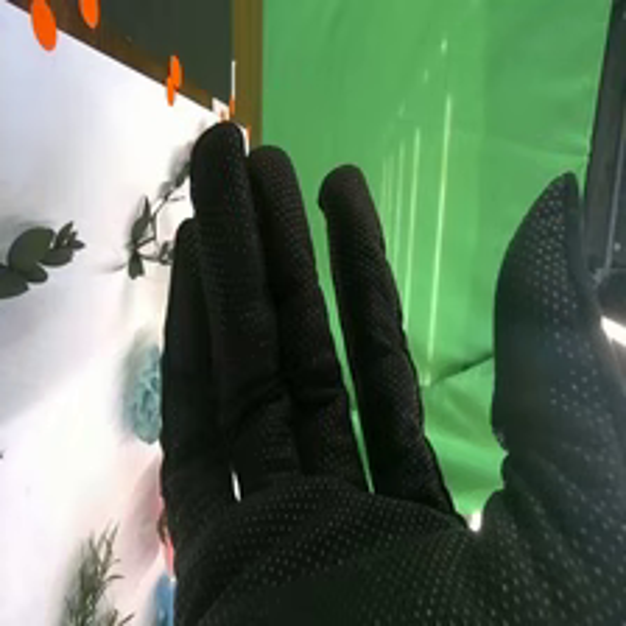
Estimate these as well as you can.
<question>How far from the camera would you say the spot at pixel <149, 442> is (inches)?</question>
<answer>Maybe 10.1 in.</answer>
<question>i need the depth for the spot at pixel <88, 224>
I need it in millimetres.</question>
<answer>Close to 194 mm.</answer>
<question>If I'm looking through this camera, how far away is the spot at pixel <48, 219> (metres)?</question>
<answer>Close to 0.170 m.</answer>
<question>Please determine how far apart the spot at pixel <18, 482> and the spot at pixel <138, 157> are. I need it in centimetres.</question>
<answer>I'd say 13.7 cm.</answer>
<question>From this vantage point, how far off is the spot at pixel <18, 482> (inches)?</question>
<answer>It's about 6.2 in away.</answer>
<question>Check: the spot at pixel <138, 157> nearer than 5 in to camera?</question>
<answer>no</answer>
